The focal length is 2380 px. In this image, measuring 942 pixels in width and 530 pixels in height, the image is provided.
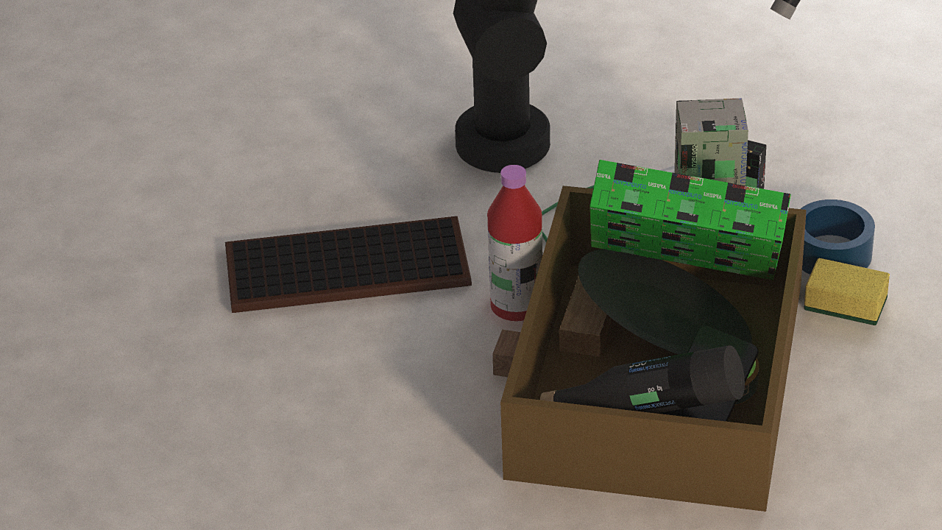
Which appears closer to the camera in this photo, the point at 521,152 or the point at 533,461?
the point at 533,461

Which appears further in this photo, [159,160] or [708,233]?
[159,160]

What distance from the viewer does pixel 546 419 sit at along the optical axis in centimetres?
264.1

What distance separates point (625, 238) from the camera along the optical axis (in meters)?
2.825

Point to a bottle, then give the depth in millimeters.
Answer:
(514, 245), 2852 millimeters

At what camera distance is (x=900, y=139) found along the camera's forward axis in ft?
10.471

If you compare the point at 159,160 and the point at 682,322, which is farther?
the point at 159,160

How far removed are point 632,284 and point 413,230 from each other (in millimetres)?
329

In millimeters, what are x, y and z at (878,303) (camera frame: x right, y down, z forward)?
(493, 47, 2878)

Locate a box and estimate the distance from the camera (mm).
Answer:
(687, 219), 2721 mm

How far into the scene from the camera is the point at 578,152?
10.476 feet

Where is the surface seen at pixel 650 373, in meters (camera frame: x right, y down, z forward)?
(0.198, 0.120, 2.627)

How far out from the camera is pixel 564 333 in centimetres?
285.8

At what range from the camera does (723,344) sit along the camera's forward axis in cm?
273.9

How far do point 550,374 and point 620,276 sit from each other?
0.479 feet

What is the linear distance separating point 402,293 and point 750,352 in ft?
1.558

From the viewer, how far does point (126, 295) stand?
2.991m

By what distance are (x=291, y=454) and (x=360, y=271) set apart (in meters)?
0.318

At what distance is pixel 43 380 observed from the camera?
2872 mm
